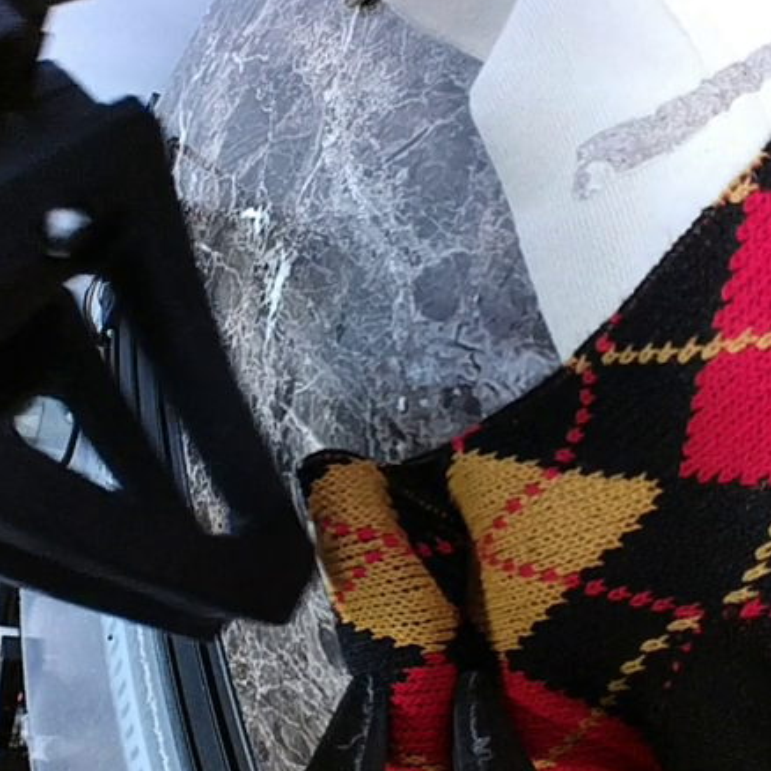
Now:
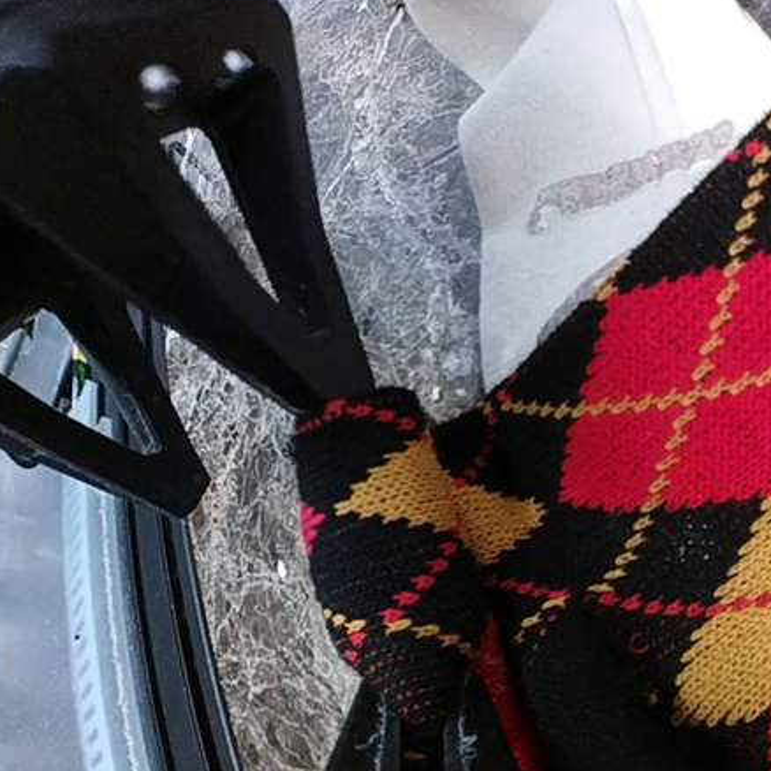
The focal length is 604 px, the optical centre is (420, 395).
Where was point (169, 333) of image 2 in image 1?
hidden
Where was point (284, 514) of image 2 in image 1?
hidden
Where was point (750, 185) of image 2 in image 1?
moved
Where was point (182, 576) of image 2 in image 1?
hidden
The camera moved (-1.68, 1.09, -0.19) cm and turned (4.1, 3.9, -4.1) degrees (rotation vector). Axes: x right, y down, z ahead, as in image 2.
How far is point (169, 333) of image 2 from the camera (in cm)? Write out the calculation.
In image 1: hidden, so can't triangulate
Depth by eye ≈ 26.0 cm
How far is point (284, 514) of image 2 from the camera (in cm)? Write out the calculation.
In image 1: hidden, so can't triangulate
Depth by eye ≈ 15.7 cm
